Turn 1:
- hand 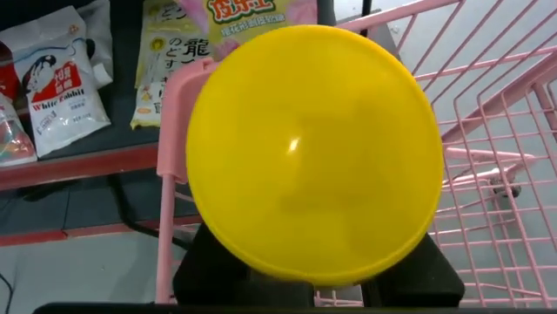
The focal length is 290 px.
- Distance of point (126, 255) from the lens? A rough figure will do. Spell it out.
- Ninety-one centimetres
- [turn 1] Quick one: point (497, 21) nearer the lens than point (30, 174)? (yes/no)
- No
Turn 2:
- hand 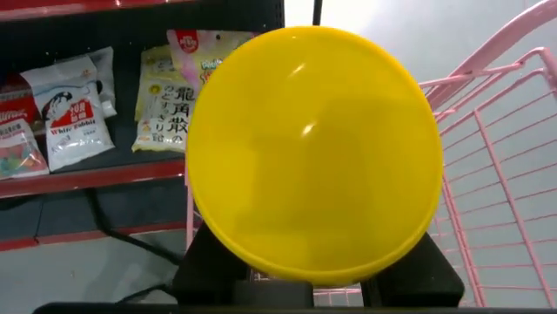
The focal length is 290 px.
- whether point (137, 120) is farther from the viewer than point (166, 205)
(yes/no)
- No
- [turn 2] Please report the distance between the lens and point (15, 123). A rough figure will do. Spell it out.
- Fifty-eight centimetres
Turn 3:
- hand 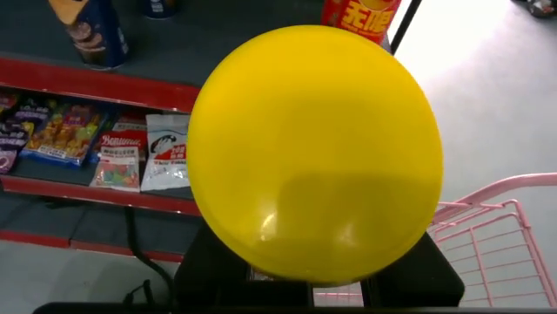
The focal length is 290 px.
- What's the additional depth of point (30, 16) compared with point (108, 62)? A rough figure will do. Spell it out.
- Seven centimetres
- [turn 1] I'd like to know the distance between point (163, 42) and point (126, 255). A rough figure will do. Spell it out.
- Seventy-four centimetres
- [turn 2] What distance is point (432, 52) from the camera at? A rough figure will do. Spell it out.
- One hundred thirty-two centimetres
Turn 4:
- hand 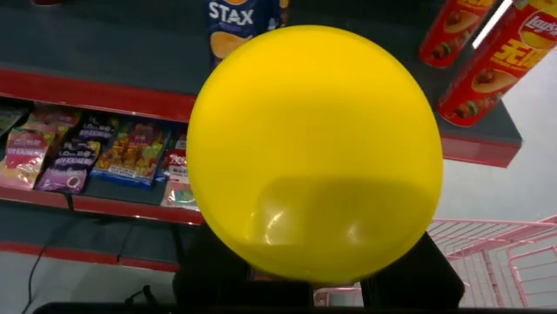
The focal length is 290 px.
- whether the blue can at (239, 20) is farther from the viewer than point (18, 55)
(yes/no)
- No
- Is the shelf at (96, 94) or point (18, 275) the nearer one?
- The shelf at (96, 94)
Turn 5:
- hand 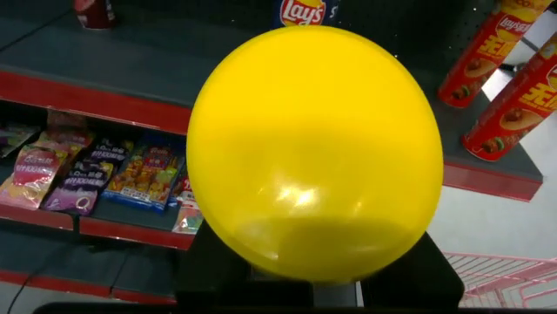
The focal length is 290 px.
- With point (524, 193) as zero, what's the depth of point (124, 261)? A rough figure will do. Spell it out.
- Fifty-two centimetres
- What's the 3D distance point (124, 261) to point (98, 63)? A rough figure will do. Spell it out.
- Eighty centimetres
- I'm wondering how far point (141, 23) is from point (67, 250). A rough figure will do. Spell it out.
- Eighty-six centimetres
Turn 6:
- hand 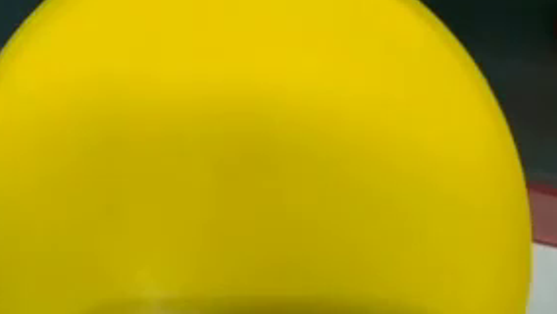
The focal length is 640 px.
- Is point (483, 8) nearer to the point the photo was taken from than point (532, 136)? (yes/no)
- No
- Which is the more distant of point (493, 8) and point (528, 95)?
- Point (493, 8)
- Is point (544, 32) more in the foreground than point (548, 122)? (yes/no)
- No
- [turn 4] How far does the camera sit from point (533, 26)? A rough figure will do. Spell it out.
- Thirty-three centimetres
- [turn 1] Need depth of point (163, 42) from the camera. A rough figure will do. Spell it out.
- Forty-five centimetres
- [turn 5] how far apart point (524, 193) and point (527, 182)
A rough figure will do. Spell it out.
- Two centimetres
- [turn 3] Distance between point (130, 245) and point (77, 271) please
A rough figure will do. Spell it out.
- Twenty-four centimetres
